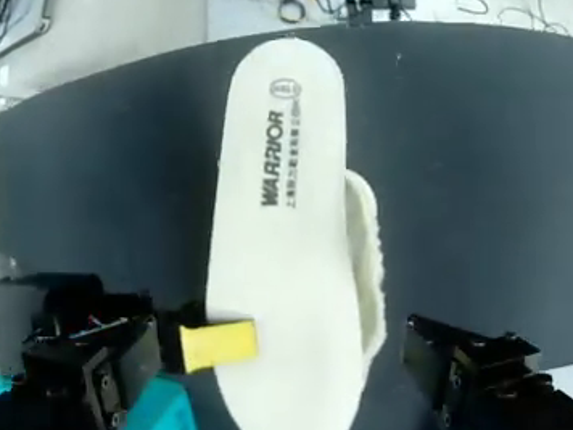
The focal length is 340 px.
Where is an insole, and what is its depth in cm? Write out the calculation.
Location: (280, 258)
Endpoints: (211, 256), (349, 245)
Span in pixels = √((349 - 211)² + (256 - 245)²) = 138 px
Physical span ≈ 7.2 cm
Distance from the camera = focal length · physical span / span in pixels = 340 · 7.2 / 138 = 17.7 cm
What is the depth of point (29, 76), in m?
1.311
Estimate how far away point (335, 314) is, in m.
0.171
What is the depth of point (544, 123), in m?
0.262
